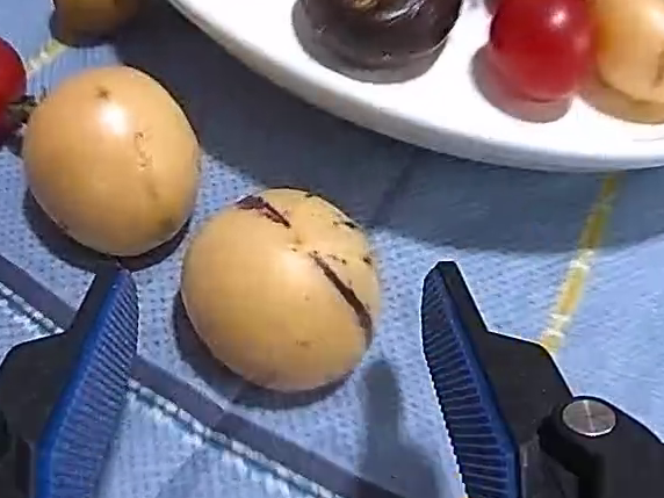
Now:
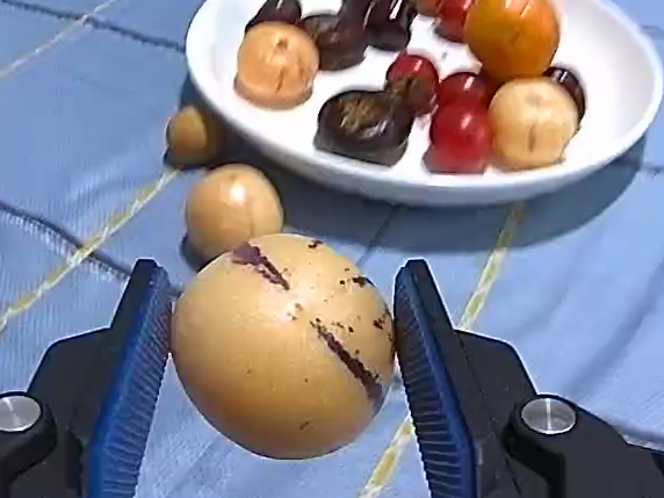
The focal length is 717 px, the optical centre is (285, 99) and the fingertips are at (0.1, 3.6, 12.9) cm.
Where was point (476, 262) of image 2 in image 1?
[547, 275]
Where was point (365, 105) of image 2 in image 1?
out of view
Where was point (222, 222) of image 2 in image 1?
[93, 170]
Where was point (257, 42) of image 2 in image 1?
out of view
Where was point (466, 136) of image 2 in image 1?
[555, 40]
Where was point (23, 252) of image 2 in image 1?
out of view
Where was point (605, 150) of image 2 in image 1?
out of view
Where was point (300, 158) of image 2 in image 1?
[260, 54]
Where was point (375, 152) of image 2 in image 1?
[398, 50]
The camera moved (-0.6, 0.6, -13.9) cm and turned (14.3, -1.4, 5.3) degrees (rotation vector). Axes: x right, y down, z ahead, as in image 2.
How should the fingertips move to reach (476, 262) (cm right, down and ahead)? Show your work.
In image 1: (547, 275)
Lens distortion: large, but it mostly cancels out here
With the camera's turn undone = (547, 275) rotated by (-14.3, 1.4, -5.3) degrees = (619, 454)
Disparity in y = 454 - 262 = 192 px
Pixels from centre = 454 - 99 = 355 px
Depth = (focal length * move down - pixels from centre * move ahead) / disparity = (717 * 0.6 - 355 * (-13.9)) / 192 = (430.2 - (-4934.5)) / 192 = 5364.7 / 192 = 27.9 cm
Right of the camera ≈ 7.8 cm
Down from the camera ≈ 6.6 cm
From the fingertips = (right, down, depth) - fingertips = (7.8, 6.6, 27.9) - (0.1, 3.6, 12.9) = (7.7, 3.0, 15.0) cm
Between the fingers? no
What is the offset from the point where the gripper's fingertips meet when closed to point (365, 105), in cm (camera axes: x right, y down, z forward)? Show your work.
In image 1: out of view, so can't triangulate
Estimated depth ≈ 32.8 cm
Right of the camera = (x - centre x) * depth / focal length = (365 - 285) * 32.8 / 717 = 3.7 cm
Down from the camera = (y - centre y) * depth / focal length = (105 - 99) * 32.8 / 717 = 0.3 cm
From the fingertips = (right, down, depth) - fingertips = (3.7, 0.3, 32.8) - (0.1, 3.6, 12.9) = (3.6, -3.3, 19.9) cm
Between the fingers? no
